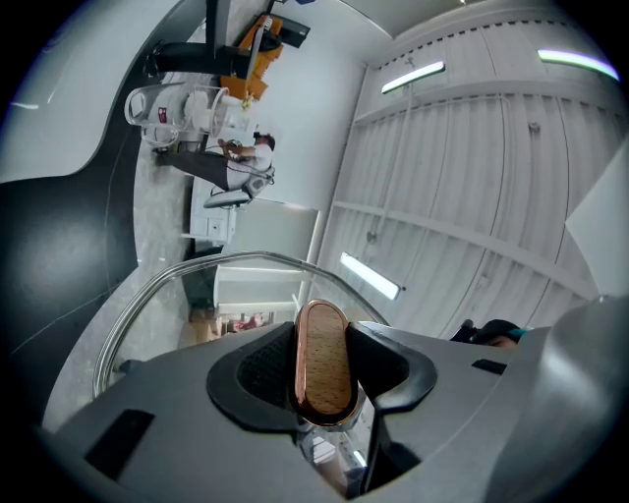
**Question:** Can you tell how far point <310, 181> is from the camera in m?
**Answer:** 2.92 metres

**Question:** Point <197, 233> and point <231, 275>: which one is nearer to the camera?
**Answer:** point <197, 233>

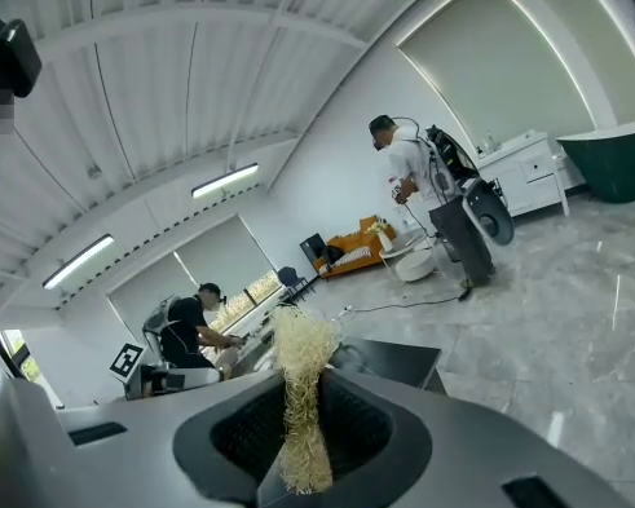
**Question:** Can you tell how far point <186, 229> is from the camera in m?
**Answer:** 3.77 metres

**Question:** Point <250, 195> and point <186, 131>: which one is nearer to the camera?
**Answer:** point <186, 131>

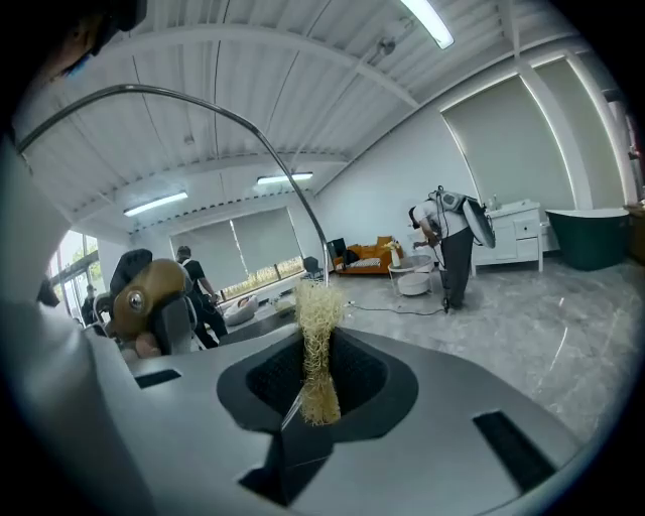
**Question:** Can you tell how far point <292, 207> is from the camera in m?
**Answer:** 4.57 metres

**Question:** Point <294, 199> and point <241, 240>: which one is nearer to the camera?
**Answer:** point <241, 240>

